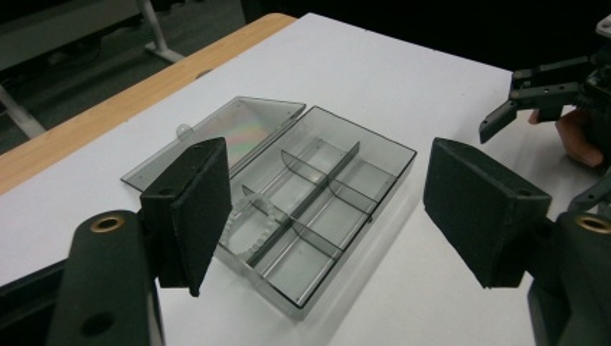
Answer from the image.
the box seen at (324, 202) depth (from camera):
0.313 metres.
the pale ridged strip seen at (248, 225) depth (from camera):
0.299 metres.
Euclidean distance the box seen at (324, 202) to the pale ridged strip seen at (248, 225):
0.078 metres.
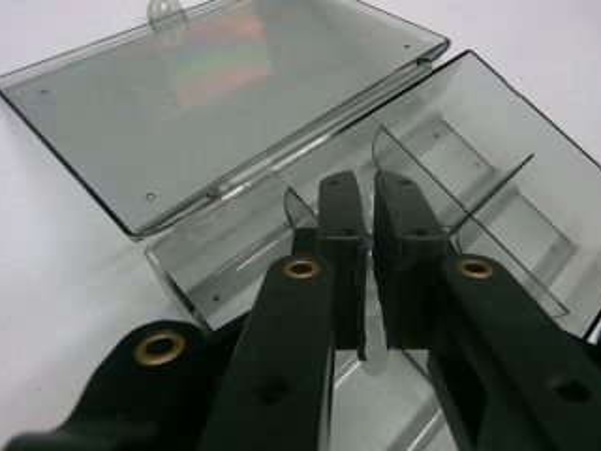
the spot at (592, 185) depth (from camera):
0.186 metres.
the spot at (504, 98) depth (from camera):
0.197 metres.
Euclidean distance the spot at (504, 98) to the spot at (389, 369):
0.143 metres.
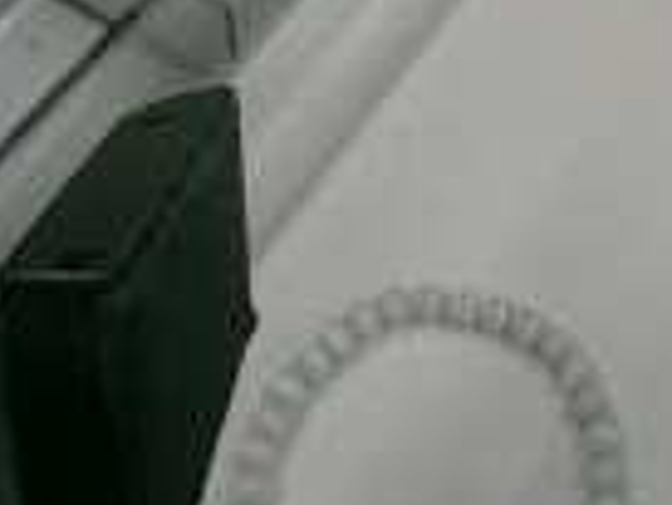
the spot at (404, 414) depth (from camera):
0.176 metres.
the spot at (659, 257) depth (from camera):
0.187 metres.
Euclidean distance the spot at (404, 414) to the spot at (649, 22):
0.097 metres.
